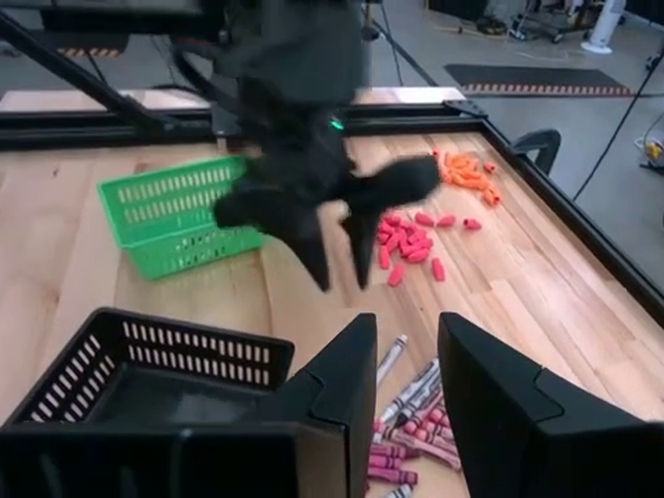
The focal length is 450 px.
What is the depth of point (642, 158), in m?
2.61
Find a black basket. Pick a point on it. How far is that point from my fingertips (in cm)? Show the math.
Where the fingertips would meet: pixel (414, 329), depth ~ 10.9 cm
Black basket: pixel (145, 368), depth ~ 35.9 cm
Ahead = object depth - fingertip depth = 35.9 - 10.9 = 25.0 cm
Right of the fingertips ~ -19.2 cm
Down from the fingertips ~ 7.5 cm
Distance = sqrt(ahead**2 + right**2 + down**2) = sqrt(25.0**2 + (-19.2)**2 + 7.5**2) = 32.4 cm
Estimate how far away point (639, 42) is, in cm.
447.3
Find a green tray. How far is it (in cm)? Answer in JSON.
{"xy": [170, 237], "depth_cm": 40.5}
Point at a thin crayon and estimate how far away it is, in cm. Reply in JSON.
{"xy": [397, 346], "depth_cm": 40.3}
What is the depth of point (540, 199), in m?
0.62
